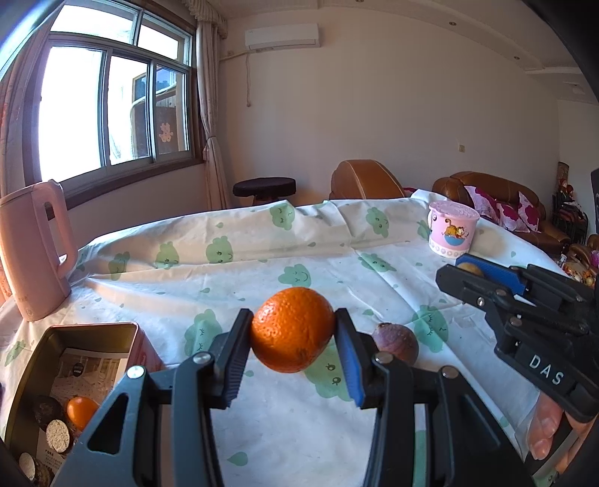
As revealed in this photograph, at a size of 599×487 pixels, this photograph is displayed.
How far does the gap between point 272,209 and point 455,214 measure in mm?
325

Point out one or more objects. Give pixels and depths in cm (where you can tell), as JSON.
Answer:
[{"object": "open tin box", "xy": [81, 337]}, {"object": "small orange fruit", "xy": [81, 411]}, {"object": "dark purple fruit", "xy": [395, 343], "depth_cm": 14.5}, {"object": "big orange", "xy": [293, 330], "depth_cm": 9.3}, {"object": "tablecloth", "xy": [232, 285], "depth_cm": 29.6}]

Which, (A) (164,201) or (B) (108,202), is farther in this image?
(A) (164,201)

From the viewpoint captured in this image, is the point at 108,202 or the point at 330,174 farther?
the point at 330,174

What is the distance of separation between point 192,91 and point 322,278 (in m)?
2.395

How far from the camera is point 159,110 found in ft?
4.612

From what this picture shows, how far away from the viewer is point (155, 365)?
0.164 meters

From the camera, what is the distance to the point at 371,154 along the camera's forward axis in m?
2.182

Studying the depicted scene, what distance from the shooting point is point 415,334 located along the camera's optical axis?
201 millimetres

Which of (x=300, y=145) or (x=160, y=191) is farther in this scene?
(x=300, y=145)

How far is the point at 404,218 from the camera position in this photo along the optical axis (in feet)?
1.375

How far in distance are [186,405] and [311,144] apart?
249.6 cm

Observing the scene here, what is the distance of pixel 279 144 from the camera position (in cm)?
224.3

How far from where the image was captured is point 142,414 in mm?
46

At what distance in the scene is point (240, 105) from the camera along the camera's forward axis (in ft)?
6.769

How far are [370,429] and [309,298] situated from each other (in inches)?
4.62

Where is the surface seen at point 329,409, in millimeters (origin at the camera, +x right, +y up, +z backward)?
(28, -115, -143)

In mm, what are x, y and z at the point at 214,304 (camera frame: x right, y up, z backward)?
(-90, -55, -249)
